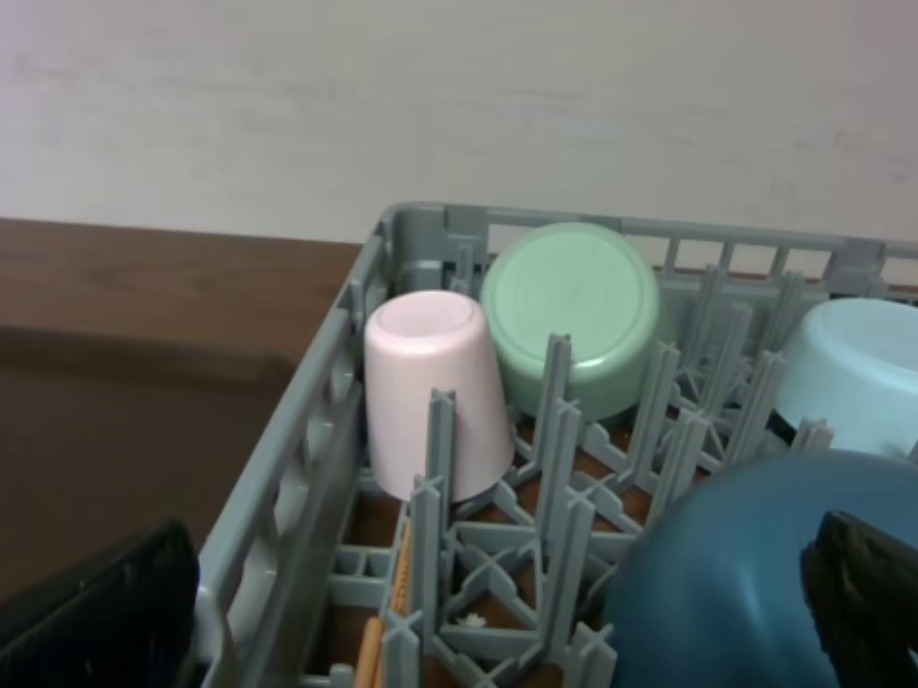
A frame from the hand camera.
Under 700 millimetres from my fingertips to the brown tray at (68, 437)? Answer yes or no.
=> Yes.
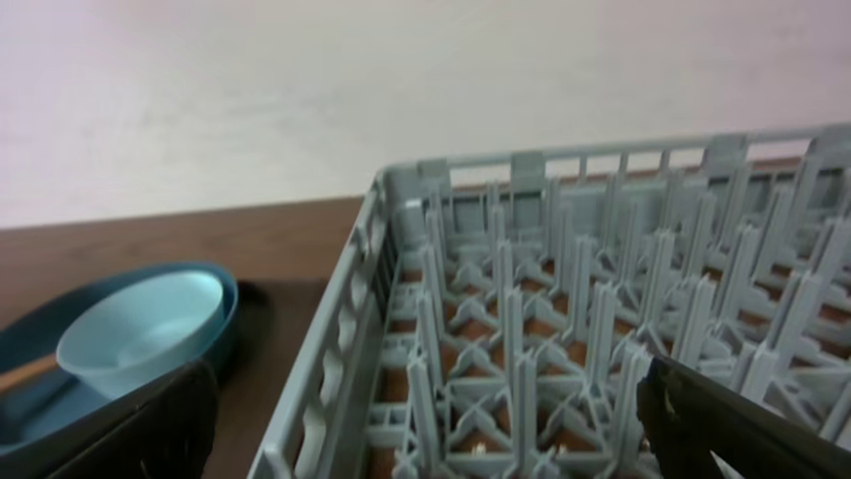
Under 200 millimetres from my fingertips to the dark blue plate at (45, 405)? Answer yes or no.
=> No.
